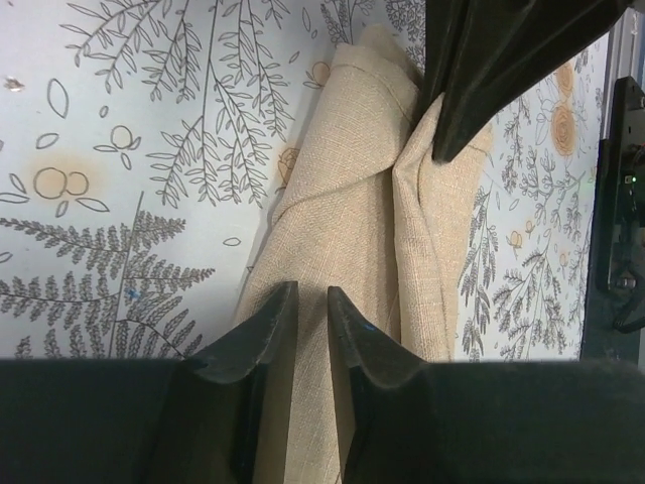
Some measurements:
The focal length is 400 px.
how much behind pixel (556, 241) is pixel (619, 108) Roughly 6.2 centimetres
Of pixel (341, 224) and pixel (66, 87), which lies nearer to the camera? Pixel (66, 87)
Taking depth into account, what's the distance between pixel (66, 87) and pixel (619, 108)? Roughly 42.2 centimetres
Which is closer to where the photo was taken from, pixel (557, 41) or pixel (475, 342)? Pixel (557, 41)
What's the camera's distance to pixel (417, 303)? Roughly 15.9 centimetres
